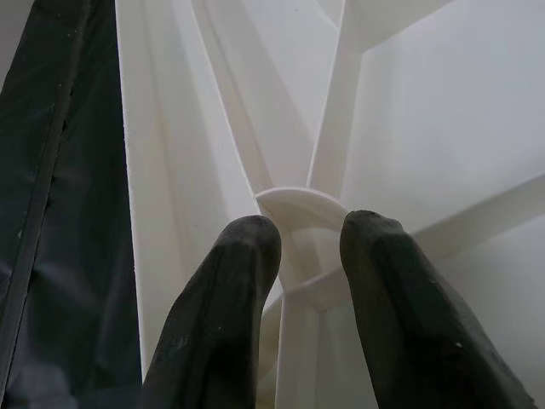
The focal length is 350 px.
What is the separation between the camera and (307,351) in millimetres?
113

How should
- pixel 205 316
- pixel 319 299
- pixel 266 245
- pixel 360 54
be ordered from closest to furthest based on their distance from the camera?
pixel 205 316
pixel 266 245
pixel 319 299
pixel 360 54

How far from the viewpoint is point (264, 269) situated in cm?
8.2

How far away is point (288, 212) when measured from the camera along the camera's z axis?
0.13 m

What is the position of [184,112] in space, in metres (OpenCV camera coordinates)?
(-0.056, -0.055, 0.213)

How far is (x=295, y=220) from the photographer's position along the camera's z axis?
12.9 cm

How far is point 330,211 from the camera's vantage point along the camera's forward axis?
126 mm

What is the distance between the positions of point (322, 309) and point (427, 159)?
0.07 meters

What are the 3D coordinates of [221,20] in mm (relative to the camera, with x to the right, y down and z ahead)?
(-37, -124, 239)

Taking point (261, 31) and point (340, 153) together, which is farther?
point (261, 31)

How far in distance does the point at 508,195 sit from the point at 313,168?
69 millimetres

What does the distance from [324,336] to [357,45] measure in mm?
135

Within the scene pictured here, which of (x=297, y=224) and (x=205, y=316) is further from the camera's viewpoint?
(x=297, y=224)

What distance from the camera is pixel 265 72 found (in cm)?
20.0

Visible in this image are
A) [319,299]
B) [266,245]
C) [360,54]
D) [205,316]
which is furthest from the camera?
[360,54]

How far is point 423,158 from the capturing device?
0.434 feet

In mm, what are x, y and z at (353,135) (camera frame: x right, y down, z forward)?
(34, -29, 154)

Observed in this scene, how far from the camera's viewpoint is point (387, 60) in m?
0.17

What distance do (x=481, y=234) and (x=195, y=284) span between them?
0.10 meters

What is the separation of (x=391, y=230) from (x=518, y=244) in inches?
1.87

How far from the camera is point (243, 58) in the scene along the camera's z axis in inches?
8.53

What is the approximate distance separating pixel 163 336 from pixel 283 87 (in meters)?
0.15

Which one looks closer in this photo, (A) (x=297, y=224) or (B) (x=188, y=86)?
(A) (x=297, y=224)
